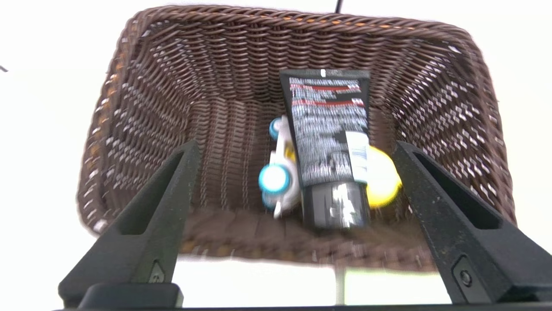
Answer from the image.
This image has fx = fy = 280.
How much jaw opening does the black tube require?
1) 5.5 centimetres
2) 3.0 centimetres
3) 1.7 centimetres
1
how far the duck toy at (282, 181) from the black tube at (329, 142)
1) 22.3 centimetres
2) 2.3 centimetres
3) 10.4 centimetres
4) 4.8 centimetres
4
What's the range from the camera to the duck toy?
1) 157.2 centimetres
2) 42.5 centimetres
3) 22.1 centimetres
4) 81.7 centimetres
3
The black tube — depth?
1) 10.4 centimetres
2) 20.5 centimetres
3) 40.3 centimetres
4) 79.5 centimetres
2
